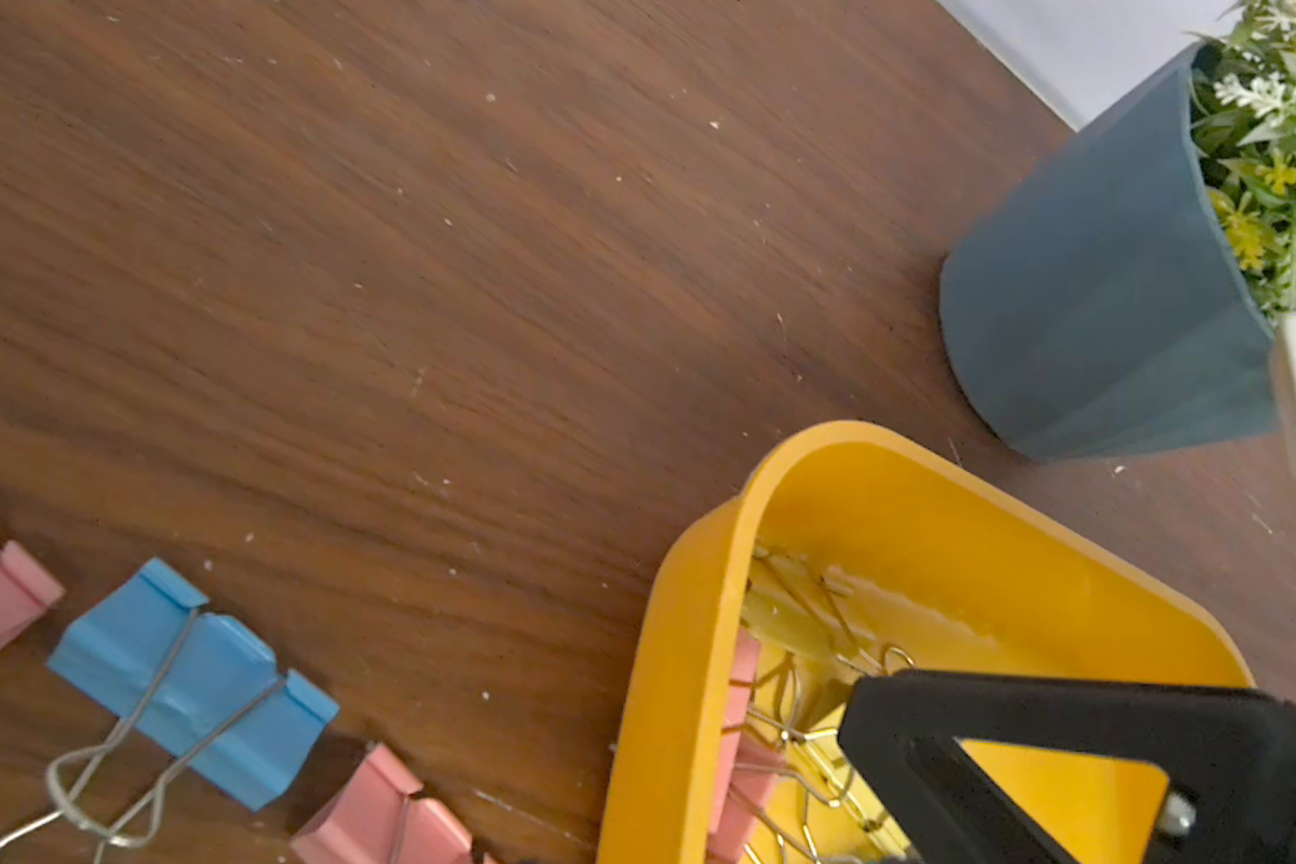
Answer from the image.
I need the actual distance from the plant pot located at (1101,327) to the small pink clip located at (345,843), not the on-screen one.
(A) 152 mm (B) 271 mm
(B)
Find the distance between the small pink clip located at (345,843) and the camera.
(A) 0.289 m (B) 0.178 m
(B)
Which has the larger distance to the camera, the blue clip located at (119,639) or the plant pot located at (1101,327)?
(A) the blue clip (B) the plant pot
(B)
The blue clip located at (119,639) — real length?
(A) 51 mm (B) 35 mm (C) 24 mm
(A)
